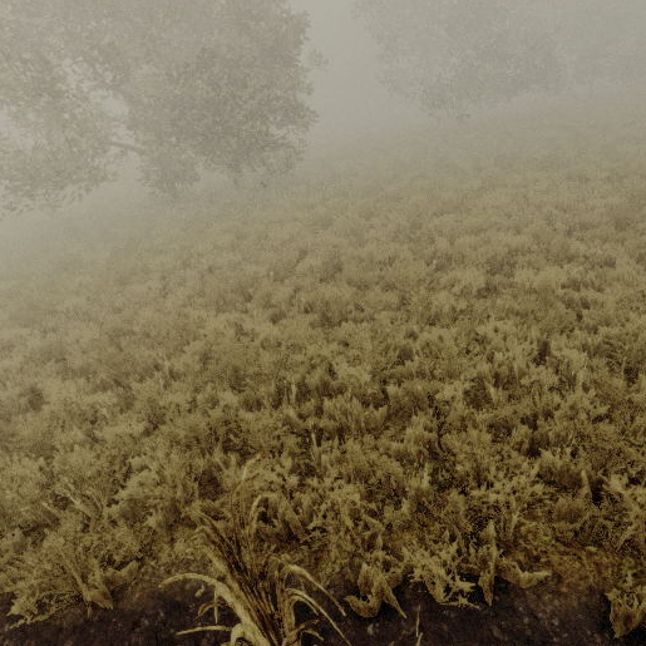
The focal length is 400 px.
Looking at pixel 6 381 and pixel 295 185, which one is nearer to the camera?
pixel 6 381

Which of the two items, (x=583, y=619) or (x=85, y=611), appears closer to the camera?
(x=583, y=619)

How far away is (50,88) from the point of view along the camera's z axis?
38.5 ft

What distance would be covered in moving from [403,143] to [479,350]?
25749 mm

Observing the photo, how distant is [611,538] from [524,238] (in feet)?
20.0

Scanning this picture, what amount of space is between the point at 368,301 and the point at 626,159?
1238 cm

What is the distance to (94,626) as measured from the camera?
11.6 ft

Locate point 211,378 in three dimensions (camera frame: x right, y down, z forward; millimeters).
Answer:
(-1689, 819, 6222)

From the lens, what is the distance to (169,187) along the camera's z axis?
18.6 meters

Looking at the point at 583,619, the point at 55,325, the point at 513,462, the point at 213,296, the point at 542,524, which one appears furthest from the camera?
the point at 55,325

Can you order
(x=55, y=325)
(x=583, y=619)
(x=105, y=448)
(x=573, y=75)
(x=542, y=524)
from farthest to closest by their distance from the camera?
(x=573, y=75) → (x=55, y=325) → (x=105, y=448) → (x=542, y=524) → (x=583, y=619)

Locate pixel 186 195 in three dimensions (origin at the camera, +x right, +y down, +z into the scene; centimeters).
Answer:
(-681, -645, 1993)

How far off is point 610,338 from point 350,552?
14.6ft

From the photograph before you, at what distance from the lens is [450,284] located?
286 inches

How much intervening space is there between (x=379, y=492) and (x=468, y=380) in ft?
5.84

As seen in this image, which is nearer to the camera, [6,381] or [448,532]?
[448,532]

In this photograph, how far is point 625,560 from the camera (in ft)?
10.5

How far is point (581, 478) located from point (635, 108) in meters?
31.9

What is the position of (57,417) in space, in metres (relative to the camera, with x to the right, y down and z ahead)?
(-3.76, 1.31, 5.90)

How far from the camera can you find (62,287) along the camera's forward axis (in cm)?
1022

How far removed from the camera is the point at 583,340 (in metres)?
5.03

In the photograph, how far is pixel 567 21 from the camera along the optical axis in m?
34.3
